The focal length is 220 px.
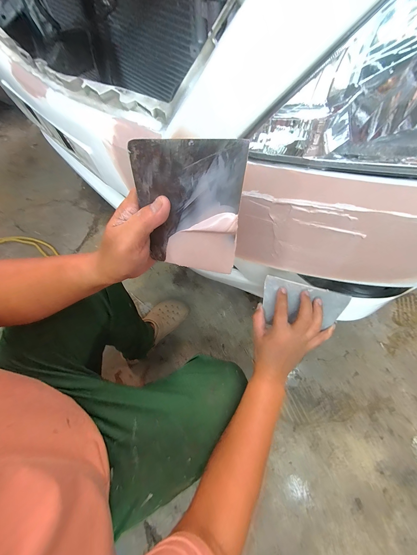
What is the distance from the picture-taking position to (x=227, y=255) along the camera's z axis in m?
0.25

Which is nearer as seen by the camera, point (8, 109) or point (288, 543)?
point (288, 543)

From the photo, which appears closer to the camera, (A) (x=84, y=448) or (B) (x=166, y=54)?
(A) (x=84, y=448)

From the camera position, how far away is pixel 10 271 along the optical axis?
0.956ft

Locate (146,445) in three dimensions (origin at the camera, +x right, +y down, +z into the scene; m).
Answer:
(-0.110, 0.300, 0.395)

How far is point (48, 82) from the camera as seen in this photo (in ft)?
1.42

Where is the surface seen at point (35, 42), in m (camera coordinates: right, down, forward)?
(-0.543, -0.739, 0.697)

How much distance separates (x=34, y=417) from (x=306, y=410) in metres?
0.75

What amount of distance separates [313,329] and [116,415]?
15.03 inches

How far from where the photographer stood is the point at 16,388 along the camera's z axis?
28.9cm

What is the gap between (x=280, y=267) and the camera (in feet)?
1.36

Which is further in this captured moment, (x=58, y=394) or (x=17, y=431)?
(x=58, y=394)

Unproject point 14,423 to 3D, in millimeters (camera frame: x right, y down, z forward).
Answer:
(-230, 173, 263)

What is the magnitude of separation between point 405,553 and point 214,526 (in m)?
0.75

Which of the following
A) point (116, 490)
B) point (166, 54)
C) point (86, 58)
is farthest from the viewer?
point (86, 58)

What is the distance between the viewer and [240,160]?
17.5 centimetres

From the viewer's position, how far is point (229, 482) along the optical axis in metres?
0.32

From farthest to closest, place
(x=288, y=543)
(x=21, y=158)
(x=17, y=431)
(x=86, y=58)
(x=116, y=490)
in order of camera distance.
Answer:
(x=21, y=158) > (x=288, y=543) > (x=86, y=58) > (x=116, y=490) > (x=17, y=431)

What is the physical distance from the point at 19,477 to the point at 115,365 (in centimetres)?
63.4

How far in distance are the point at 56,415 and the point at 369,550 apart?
2.870 feet

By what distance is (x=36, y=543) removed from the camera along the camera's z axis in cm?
18.3

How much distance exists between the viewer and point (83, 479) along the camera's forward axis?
0.846 feet

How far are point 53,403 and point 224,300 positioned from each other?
2.115 feet
